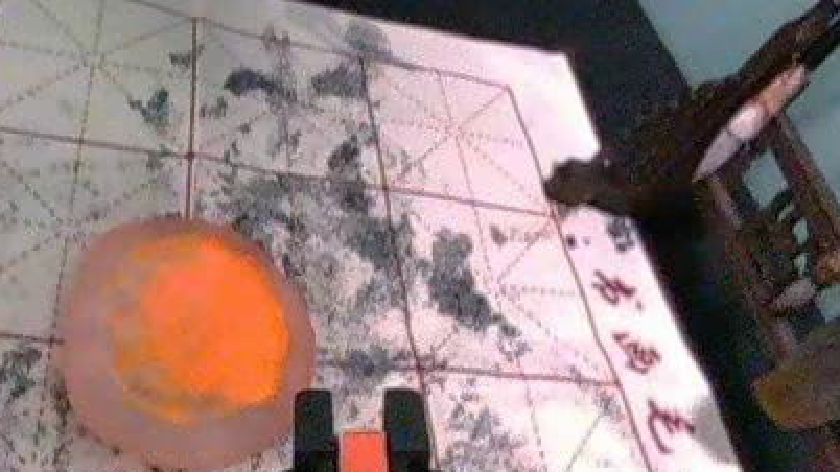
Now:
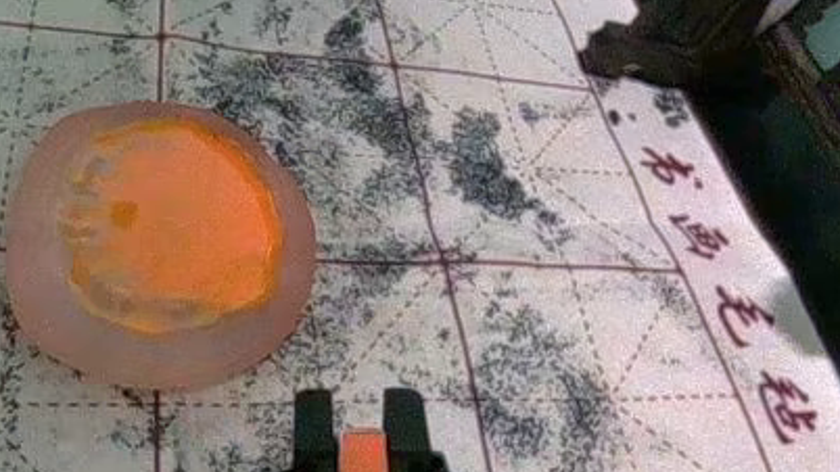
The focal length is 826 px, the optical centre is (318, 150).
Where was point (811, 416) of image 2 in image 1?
out of view
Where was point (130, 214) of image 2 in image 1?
[163, 314]
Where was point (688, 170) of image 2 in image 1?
[631, 292]
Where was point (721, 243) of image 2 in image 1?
[655, 359]
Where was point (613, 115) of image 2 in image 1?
[570, 240]
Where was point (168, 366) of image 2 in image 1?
[190, 448]
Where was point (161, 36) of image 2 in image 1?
[190, 155]
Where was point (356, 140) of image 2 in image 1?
[350, 256]
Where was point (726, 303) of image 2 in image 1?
[654, 414]
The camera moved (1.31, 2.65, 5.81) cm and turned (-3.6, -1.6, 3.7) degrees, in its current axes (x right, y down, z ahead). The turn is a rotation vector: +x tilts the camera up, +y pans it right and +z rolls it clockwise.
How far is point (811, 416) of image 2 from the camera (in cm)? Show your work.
Match in image 1: out of view, so can't triangulate
Depth by eye ≈ 28.7 cm
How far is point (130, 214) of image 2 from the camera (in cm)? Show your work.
Match in image 1: (163, 314)
Lens distortion: small
Corrected for the turn = (163, 314) rotated by (3.6, 1.6, -3.7) degrees = (197, 269)
Disparity in x = 197 - 130 = 67 px
Pixels from centre = 197 - 318 = -121 px
Depth = (focal length · move right - pixels from centre · move ahead) / disparity = (826 · 1.31 - (-121) · 5.81) / 67 = (1082.06 - (-703.01)) / 67 = 1785.07 / 67 = 26.6 cm
